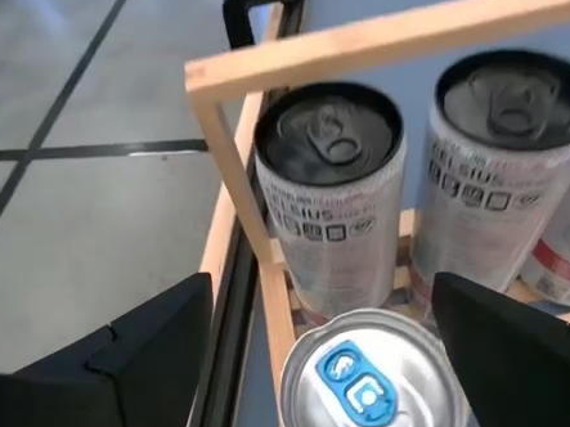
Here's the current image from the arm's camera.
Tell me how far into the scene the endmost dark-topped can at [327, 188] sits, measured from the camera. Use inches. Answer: ~6 inches
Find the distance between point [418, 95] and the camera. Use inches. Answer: ~16 inches
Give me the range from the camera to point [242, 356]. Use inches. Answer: ~10 inches
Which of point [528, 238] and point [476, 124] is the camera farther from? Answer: point [528, 238]
